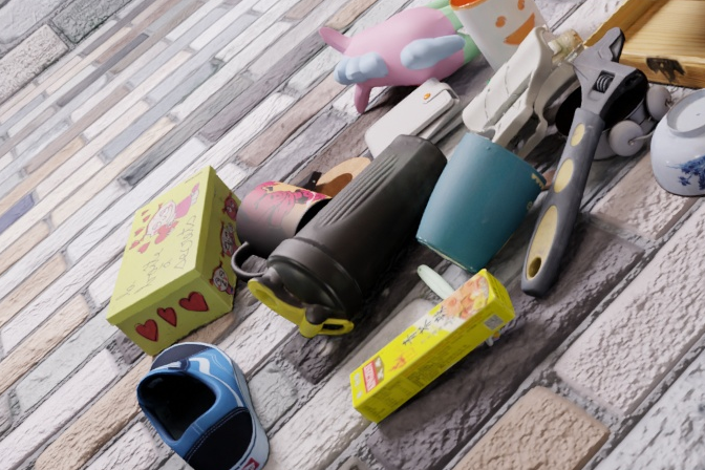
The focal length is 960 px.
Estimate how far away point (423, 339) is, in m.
0.750
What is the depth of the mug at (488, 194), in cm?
85.9
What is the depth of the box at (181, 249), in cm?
111.6
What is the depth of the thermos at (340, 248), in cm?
92.4
